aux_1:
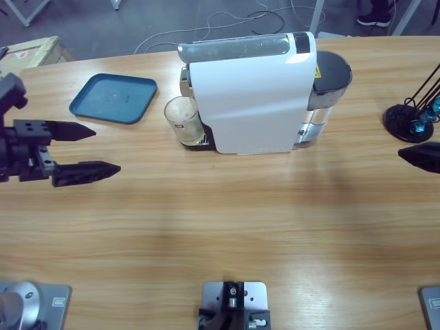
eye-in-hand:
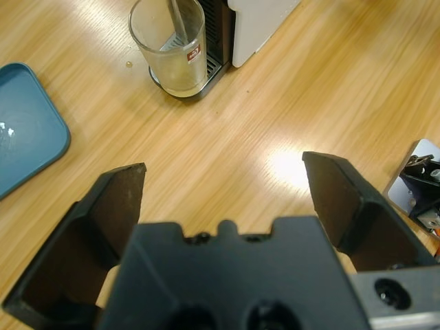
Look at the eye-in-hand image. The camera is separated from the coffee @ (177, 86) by 24.6 centimetres.
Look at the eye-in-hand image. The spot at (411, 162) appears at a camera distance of 27.4 centimetres.
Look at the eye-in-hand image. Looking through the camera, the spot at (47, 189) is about 27.4 centimetres away.
